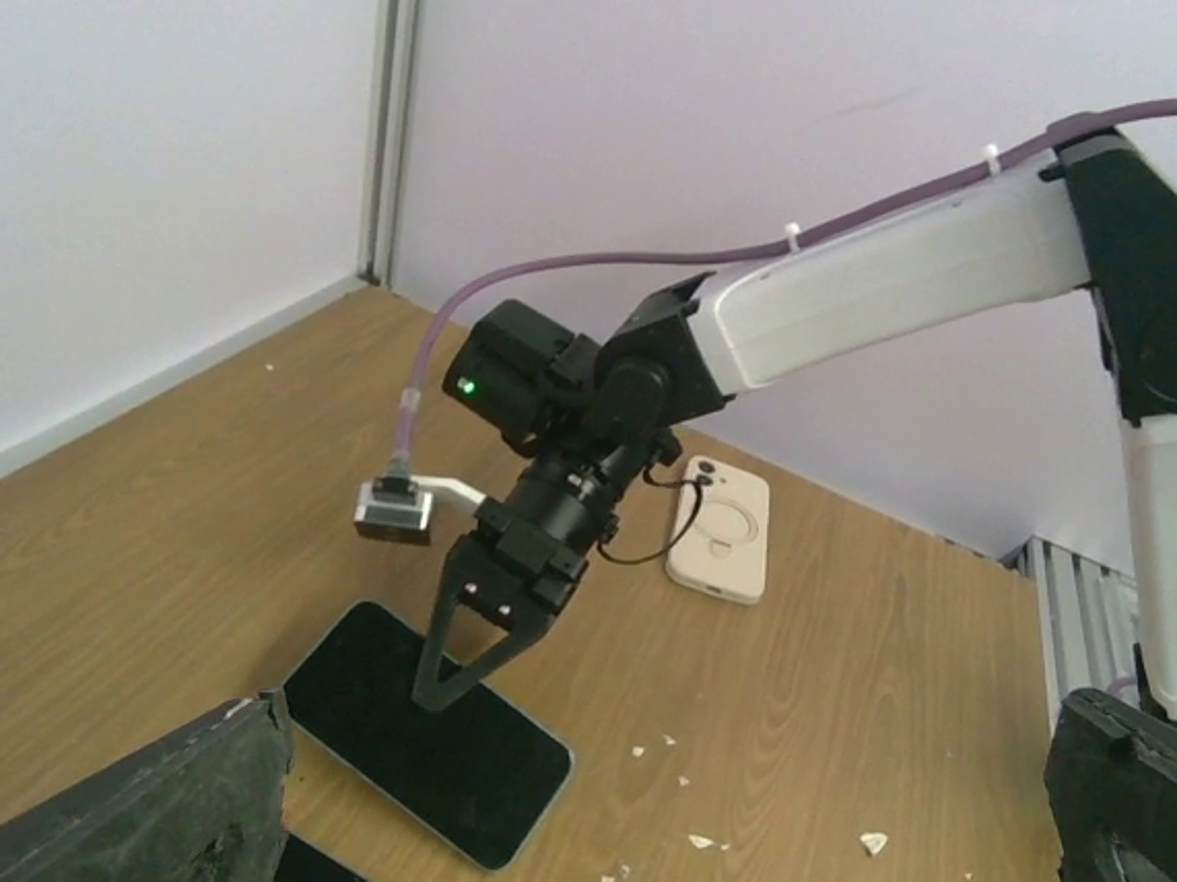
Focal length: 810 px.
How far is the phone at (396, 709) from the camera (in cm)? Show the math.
Real size ≈ 14.9 cm
Endpoints: (316, 649), (540, 818)
Size in the image = √((540 − 316)² + (818 − 649)²) = 281 px
Distance from the camera = focal length × real size ÷ size in the image = 810 × 14.9 ÷ 281 = 43.0 cm
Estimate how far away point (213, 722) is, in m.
0.084
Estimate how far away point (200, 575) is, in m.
0.486
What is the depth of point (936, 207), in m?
0.359
